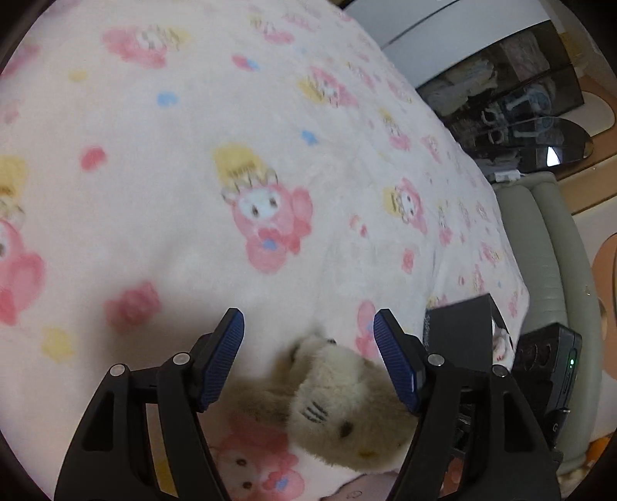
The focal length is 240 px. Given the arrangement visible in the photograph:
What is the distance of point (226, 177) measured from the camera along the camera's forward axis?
6.18 inches

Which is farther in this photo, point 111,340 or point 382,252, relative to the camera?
point 382,252

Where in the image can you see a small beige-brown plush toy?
(338, 405)

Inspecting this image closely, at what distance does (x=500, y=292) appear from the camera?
0.478 meters

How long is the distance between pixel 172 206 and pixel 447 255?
43.7 cm

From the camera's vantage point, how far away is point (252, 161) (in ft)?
0.572

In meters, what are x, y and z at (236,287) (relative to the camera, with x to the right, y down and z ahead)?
(-0.044, 0.022, 0.142)

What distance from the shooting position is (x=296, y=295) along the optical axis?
0.169 meters

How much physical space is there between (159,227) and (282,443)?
16.1 centimetres

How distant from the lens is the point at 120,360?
0.083 m

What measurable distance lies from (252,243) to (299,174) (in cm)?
8.2

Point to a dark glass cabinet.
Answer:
[512,97]

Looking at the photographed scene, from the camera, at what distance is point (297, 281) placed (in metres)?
0.174

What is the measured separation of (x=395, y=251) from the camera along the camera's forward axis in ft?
0.862

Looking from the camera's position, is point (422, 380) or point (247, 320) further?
point (247, 320)

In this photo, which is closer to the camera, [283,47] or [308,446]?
[308,446]

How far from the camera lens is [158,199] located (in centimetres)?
11.9

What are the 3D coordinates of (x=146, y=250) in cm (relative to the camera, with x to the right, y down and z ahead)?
(-8.8, -0.1, 10.9)

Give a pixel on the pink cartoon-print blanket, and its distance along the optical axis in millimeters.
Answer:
(192, 173), 138 millimeters

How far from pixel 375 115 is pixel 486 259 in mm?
493
